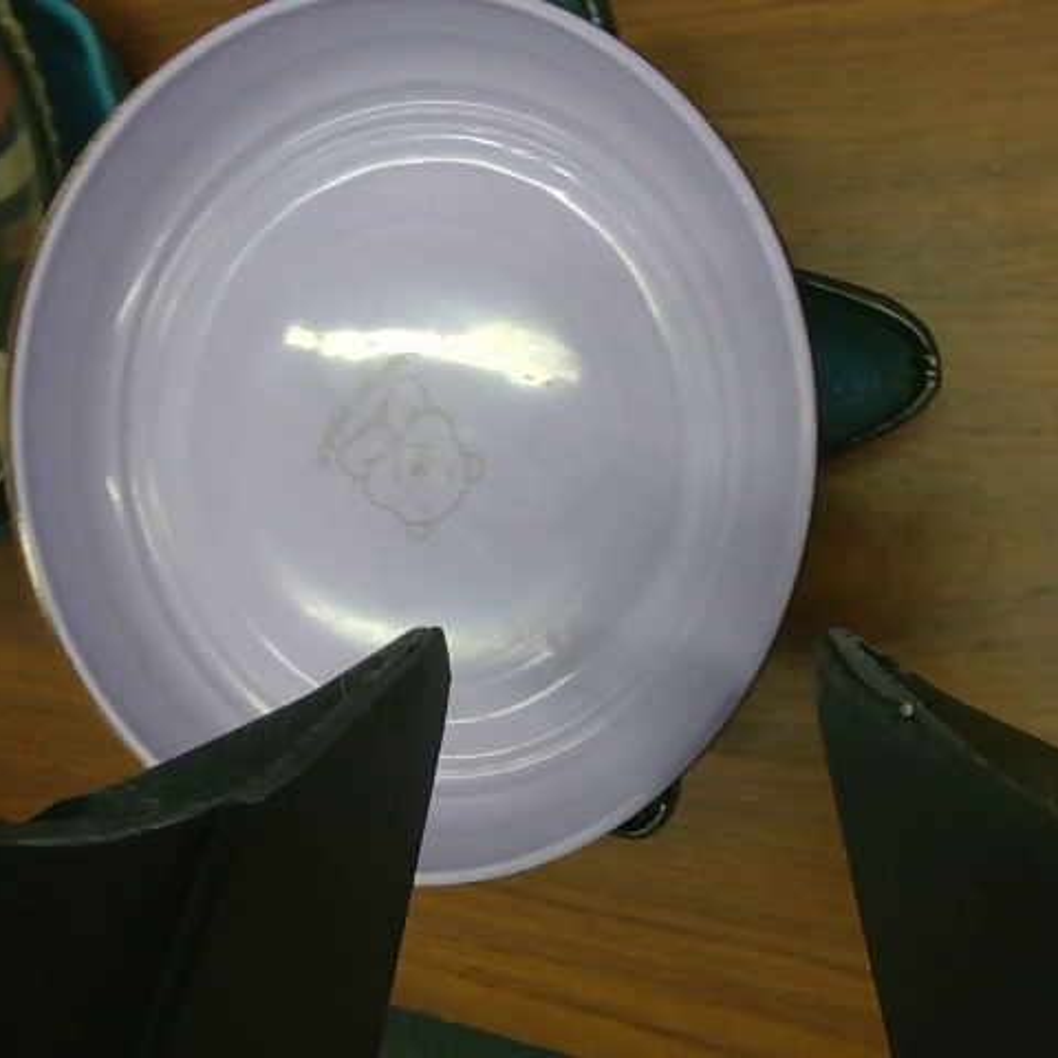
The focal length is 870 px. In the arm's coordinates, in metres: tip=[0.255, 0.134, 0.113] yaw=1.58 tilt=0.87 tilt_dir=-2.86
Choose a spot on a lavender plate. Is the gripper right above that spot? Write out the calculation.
Lavender plate: pixel (413, 331)
Going straight down, the gripper lands at: (692, 613)
Error right in the picture ≈ -0.069 m
Error up in the picture ≈ 0.067 m
Picture right, in the arm's axes = (cos(yaw), sin(yaw)) = (cos(1.58), sin(1.58)) = (-0.009, 1.000)
Picture up, in the arm's axes = (-sin(yaw), cos(yaw)) = (-1.000, -0.009)
Move = error right × picture right + error up × picture up = -0.069 × (-0.009, 1.000) + 0.067 × (-1.000, -0.009) = (-0.066, -0.070) m
Goal = tip + move = (0.255, 0.134) + (-0.066, -0.070) = (0.189, 0.064) m
Distance to move = √((-0.066)² + (-0.070)²) = 0.096 m
Lined up (within 0.02 m)? 0.096 ≥ 0.02, so no
